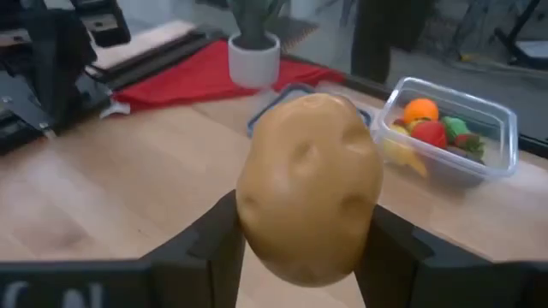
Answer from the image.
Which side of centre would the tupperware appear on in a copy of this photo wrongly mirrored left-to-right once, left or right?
left
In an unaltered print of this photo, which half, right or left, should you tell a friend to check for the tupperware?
right
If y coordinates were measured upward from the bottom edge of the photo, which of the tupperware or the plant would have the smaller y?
the tupperware
